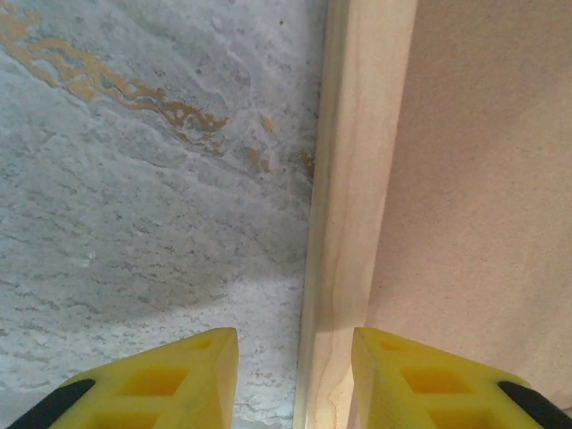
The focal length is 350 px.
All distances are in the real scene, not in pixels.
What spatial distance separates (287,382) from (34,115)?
110 millimetres

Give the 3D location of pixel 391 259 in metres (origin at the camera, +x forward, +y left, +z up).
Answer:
(0.111, -0.032, -0.014)

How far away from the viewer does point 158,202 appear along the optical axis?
91 mm

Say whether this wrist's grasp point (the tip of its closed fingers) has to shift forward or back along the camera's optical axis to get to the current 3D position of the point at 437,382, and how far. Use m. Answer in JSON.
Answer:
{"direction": "back", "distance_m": 0.022}

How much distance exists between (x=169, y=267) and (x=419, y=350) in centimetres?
6.8

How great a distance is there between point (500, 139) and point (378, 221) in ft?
0.149

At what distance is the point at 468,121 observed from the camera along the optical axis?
0.325 ft

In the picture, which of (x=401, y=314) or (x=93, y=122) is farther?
(x=401, y=314)

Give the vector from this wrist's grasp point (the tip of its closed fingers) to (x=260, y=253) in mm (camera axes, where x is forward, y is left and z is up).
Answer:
(10, 10, 24)

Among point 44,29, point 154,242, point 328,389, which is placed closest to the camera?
point 44,29

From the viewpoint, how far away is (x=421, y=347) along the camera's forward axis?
77mm

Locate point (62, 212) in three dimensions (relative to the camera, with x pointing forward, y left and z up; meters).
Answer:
(0.086, 0.056, 0.001)

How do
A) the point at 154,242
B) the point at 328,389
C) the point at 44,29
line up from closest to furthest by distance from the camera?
1. the point at 44,29
2. the point at 154,242
3. the point at 328,389

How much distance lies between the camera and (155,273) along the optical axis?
0.098 metres

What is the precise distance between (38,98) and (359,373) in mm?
96

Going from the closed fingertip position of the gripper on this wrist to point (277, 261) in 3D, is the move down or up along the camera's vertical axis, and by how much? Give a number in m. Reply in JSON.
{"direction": "up", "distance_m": 0.021}

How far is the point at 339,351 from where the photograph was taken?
11.0cm

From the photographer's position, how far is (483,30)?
9.0 centimetres

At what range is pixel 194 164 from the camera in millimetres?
89

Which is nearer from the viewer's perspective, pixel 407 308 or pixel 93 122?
pixel 93 122

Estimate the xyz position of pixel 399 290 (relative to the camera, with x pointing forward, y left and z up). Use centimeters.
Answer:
(11.6, -3.6, -2.5)

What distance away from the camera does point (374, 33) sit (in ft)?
0.260

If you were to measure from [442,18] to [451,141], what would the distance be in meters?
0.032

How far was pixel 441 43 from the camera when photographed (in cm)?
8.9

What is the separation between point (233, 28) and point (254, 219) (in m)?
0.048

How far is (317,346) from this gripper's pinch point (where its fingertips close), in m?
0.018
